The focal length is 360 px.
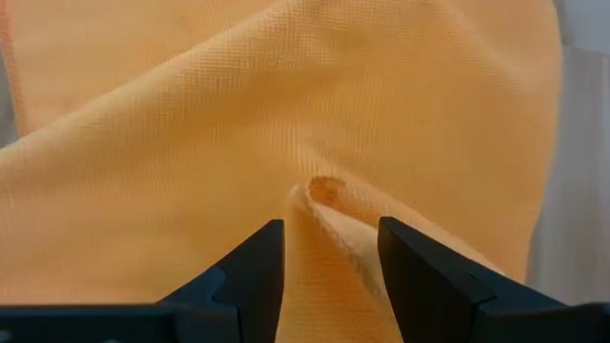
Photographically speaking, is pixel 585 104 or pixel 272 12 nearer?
pixel 272 12

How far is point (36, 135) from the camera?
12.4 centimetres

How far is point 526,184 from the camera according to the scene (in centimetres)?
15.4

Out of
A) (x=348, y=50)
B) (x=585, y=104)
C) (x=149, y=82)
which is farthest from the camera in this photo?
(x=585, y=104)

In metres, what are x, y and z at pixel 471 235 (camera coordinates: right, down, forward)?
(0.067, 0.026, 0.144)

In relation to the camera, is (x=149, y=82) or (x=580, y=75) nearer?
(x=149, y=82)

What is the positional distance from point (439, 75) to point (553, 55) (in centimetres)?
6.3

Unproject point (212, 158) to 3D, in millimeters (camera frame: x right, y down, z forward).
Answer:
(-37, -5, 139)

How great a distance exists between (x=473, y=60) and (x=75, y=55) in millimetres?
178

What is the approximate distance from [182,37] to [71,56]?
5.1 centimetres

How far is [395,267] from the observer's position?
0.091 m

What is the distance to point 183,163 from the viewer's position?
137 mm

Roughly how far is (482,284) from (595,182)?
0.144 meters

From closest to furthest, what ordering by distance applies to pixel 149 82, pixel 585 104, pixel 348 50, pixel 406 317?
pixel 406 317, pixel 149 82, pixel 348 50, pixel 585 104

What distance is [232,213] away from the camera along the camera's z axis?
0.447ft

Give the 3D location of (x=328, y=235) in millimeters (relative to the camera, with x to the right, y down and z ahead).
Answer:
(8, 21, 119)

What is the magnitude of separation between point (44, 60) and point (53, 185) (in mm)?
70

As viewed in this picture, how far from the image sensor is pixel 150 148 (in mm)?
133

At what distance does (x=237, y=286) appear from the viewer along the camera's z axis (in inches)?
2.53

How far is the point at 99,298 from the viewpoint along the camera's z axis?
0.129 metres

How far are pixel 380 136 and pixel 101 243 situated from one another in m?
0.117

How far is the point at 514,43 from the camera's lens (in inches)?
6.64
